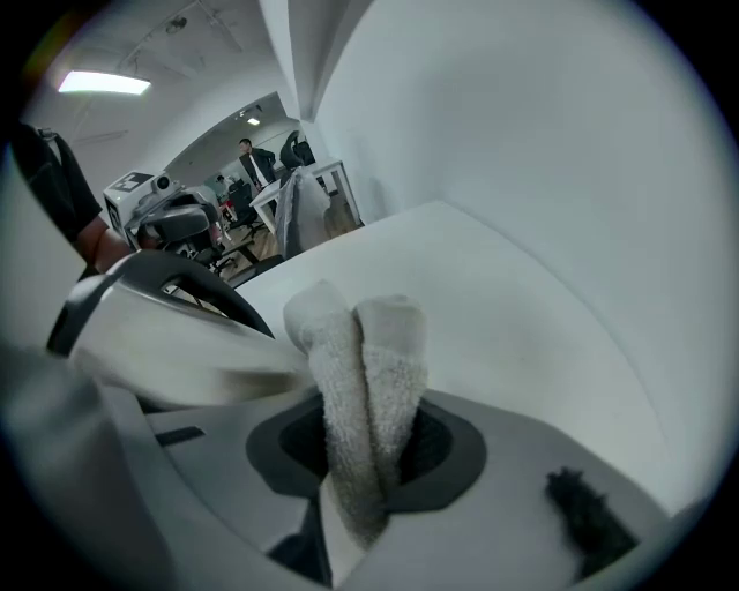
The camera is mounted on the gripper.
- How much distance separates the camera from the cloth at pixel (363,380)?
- 6.9cm
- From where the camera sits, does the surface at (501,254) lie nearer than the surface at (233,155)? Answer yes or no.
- Yes
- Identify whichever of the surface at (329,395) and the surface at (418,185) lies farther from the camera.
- The surface at (418,185)
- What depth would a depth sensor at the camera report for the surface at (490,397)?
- 13.3cm
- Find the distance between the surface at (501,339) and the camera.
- 16.1cm
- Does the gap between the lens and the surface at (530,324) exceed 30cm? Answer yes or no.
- No
